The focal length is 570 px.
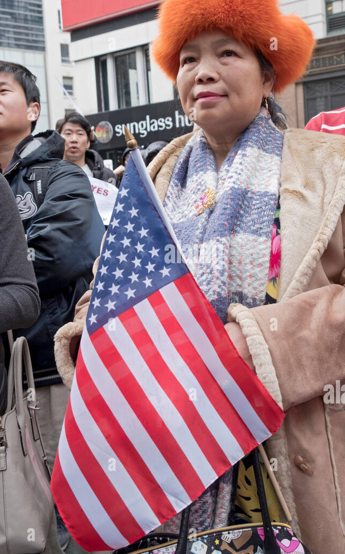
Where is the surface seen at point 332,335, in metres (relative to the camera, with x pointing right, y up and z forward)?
(0.41, -0.15, 1.47)

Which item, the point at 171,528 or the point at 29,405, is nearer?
the point at 171,528

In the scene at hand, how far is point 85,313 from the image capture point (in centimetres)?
183

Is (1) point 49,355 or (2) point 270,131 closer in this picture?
(2) point 270,131

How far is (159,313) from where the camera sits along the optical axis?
1441mm

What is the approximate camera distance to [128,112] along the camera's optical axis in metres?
16.9

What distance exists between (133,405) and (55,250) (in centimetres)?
156

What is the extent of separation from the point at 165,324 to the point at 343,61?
12407 mm

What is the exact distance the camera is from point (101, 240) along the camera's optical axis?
2.99 meters

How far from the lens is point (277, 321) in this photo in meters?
1.45

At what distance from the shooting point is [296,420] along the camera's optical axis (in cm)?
154

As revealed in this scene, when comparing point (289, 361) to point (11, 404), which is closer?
point (289, 361)

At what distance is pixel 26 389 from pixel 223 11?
1.99m

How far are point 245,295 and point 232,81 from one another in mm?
658

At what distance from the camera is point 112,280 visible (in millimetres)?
1488

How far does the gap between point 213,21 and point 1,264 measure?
105 cm

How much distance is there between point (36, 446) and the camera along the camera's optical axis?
7.03 feet

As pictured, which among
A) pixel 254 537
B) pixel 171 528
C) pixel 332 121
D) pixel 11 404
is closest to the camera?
pixel 254 537

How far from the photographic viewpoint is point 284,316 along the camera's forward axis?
4.78ft

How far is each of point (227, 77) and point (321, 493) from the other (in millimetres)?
1227

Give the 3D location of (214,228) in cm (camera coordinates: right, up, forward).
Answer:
(12, 14, 166)

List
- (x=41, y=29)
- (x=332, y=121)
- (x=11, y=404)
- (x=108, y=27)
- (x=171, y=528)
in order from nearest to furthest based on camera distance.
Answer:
1. (x=171, y=528)
2. (x=11, y=404)
3. (x=332, y=121)
4. (x=108, y=27)
5. (x=41, y=29)

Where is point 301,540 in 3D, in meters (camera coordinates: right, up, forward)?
(0.35, -0.71, 1.52)
